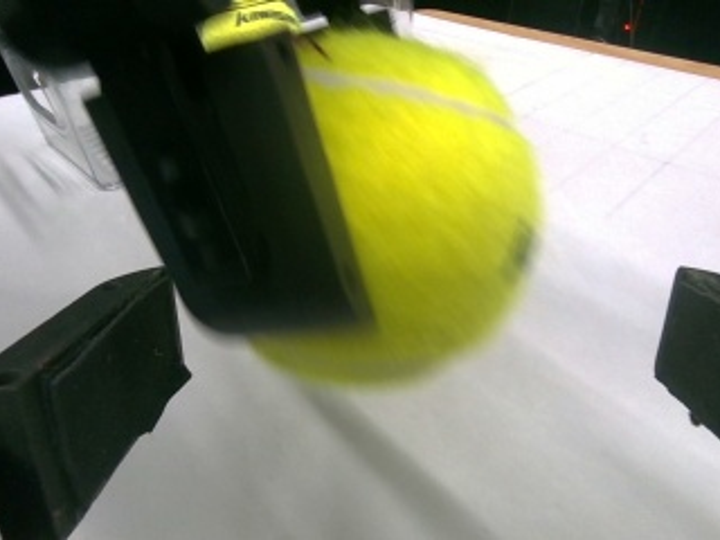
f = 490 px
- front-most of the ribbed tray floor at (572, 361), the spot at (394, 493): ribbed tray floor not visible
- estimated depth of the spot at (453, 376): 15.9 centimeters
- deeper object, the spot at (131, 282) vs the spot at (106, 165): the spot at (106, 165)
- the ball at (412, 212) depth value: 6.8 centimeters
